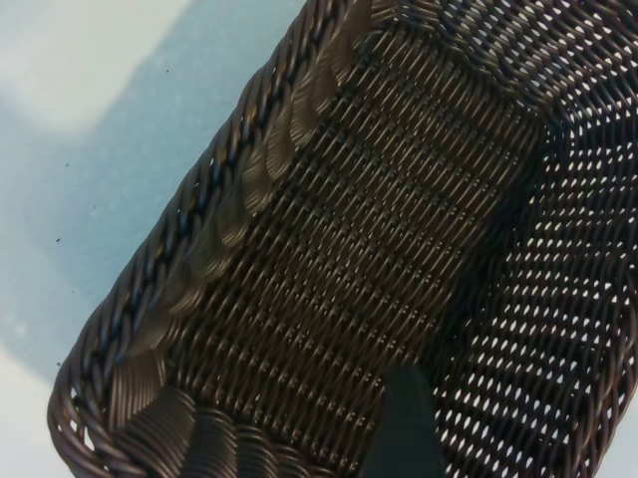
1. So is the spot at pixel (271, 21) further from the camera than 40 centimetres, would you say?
no
